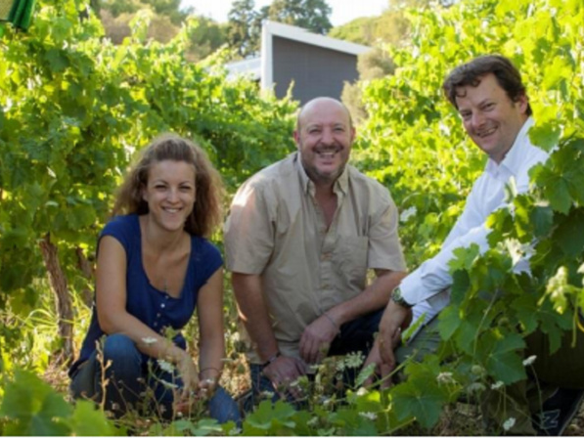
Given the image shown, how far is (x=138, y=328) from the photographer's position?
3.97 m

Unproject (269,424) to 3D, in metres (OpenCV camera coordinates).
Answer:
(-0.05, 0.50, 2.88)

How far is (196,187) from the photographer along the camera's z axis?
14.3 ft

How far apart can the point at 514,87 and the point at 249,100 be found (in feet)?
23.2

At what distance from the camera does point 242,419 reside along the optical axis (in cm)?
423

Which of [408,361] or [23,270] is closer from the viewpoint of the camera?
[408,361]

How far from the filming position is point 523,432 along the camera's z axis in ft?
12.2

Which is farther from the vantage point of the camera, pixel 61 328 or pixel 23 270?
pixel 61 328

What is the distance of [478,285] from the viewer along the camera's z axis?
10.7 ft

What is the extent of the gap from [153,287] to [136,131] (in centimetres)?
231

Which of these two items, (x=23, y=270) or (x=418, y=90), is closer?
(x=23, y=270)

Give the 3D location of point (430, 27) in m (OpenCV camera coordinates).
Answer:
(0.88, -1.21, 7.47)

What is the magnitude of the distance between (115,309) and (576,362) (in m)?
1.53

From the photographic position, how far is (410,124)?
7931mm

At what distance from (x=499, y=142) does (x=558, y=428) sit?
3.24 ft

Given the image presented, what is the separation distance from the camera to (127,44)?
6.77 m

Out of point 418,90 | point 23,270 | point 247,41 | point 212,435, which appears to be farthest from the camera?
point 247,41

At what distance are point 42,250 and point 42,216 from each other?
694mm

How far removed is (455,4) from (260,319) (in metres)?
3.79

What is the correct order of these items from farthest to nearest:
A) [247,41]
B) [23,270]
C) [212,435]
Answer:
[247,41]
[23,270]
[212,435]

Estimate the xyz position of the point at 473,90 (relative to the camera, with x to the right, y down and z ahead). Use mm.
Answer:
(623, -440, 4045)

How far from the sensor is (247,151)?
8642 millimetres

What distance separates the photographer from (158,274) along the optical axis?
4216mm
